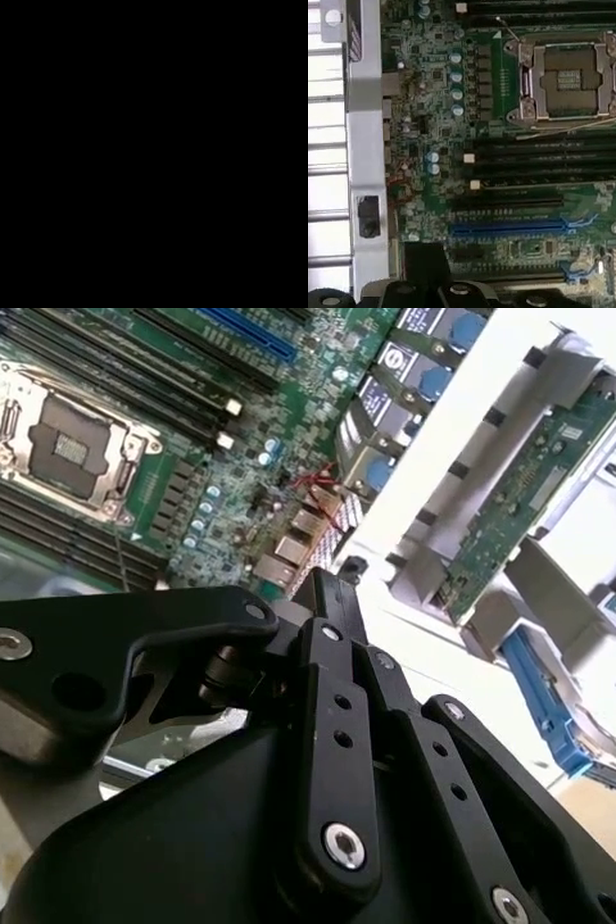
How far back is point (536, 50) relative to point (485, 297), as seen by the camera?
A) 18.3 inches
B) 9.5 inches
B)
Give the depth of the motherboard @ (562, 126) relative to the camera.
A) 28.2 inches
B) 14.7 inches
C) 104.5 inches
D) 54.3 inches
B)
camera to point (593, 183) distance pls
A) 58.5 inches
B) 23.7 inches
C) 37.2 inches
D) 15.1 inches
D)
Checking: how far is point (515, 182) from my camera right now?
A) 14.5 inches
B) 25.8 inches
A)
What's the distance to point (574, 135) from the camera position?
A) 22.4 inches
B) 34.1 inches
C) 14.8 inches
C)
Let me know the depth of point (588, 196).
A) 9.5 inches
B) 15.1 inches
B)
Determine the distance from the motherboard @ (562, 126) to point (593, 183).
A) 3.3 inches
B) 2.1 inches
C) 0.8 inches
D) 1.3 inches
B)
distance from camera to point (454, 234)?
A) 10.1 inches
B) 4.9 inches
C) 7.1 inches
D) 14.4 inches
D)
